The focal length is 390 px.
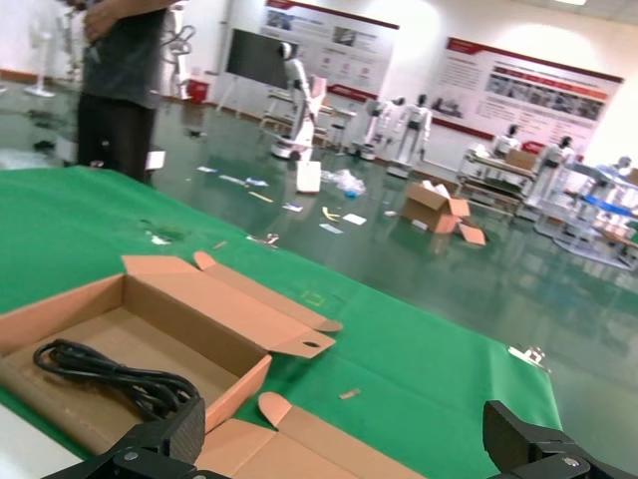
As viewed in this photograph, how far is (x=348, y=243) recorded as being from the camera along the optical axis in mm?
3425

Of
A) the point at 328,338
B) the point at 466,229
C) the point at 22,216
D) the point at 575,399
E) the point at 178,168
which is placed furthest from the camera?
the point at 466,229

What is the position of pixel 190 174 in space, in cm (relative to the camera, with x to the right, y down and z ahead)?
(-134.5, -70.2, 402.8)

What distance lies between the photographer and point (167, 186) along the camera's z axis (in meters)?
3.527

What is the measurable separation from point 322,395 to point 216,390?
0.445 feet

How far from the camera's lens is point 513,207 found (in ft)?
18.767

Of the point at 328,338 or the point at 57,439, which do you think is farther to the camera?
the point at 328,338

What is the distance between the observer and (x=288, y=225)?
3.449 meters

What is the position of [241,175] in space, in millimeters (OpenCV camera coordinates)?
(-913, -771, 4502)

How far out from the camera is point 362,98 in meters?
6.162

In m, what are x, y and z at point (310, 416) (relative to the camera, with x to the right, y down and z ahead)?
(-0.013, 0.209, 0.466)

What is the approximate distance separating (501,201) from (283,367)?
5.977 meters

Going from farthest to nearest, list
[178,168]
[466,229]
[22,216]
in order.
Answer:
1. [466,229]
2. [178,168]
3. [22,216]

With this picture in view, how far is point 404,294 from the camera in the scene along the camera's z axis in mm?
2755

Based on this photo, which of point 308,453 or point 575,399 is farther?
point 575,399

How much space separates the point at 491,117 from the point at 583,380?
4473mm

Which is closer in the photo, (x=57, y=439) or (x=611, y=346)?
(x=57, y=439)

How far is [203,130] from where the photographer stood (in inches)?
235.29

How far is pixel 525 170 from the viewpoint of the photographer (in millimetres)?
5492

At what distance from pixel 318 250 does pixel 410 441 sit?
262.4 cm

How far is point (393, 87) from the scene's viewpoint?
6.041m

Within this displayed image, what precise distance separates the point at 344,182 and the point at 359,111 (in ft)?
5.886

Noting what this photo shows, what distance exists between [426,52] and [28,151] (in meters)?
5.208
